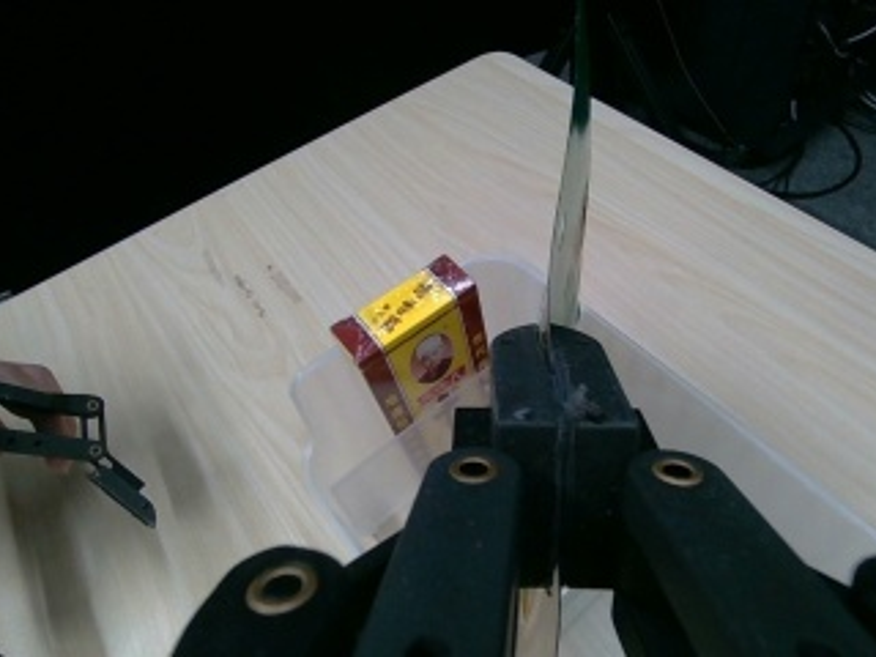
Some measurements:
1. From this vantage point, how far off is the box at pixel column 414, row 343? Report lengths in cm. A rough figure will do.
about 24 cm
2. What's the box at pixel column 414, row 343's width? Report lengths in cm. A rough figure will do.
about 6 cm
